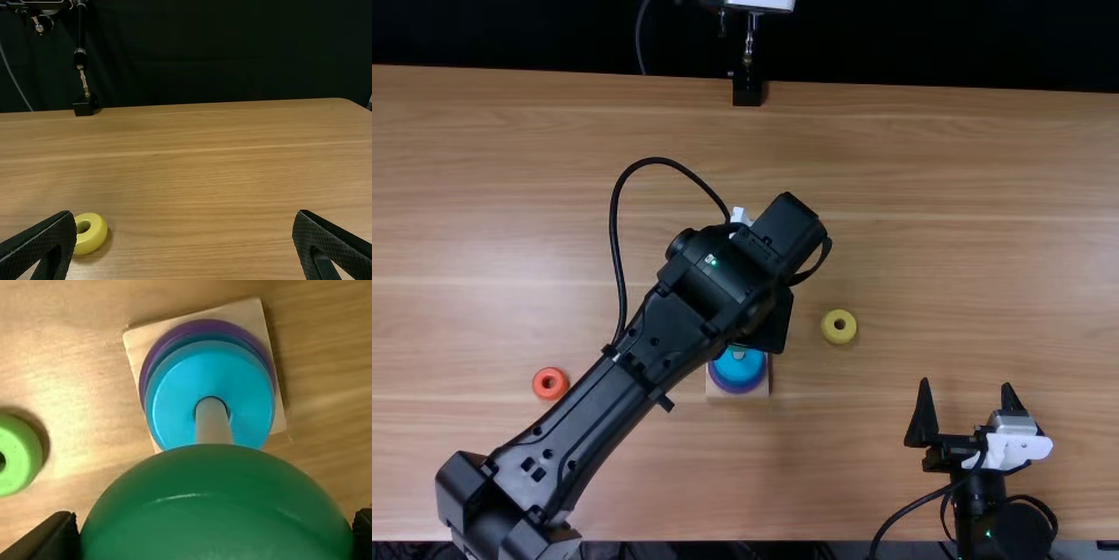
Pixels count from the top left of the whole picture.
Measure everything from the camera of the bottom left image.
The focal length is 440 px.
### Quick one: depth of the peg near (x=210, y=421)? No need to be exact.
approximately 17 centimeters

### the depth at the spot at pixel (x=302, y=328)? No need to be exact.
approximately 27 centimeters

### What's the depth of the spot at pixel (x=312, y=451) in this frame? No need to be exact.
approximately 30 centimeters

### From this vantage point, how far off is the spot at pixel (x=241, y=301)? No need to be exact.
approximately 25 centimeters

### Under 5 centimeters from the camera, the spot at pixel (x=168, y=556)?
nope

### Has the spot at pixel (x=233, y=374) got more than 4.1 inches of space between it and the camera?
yep

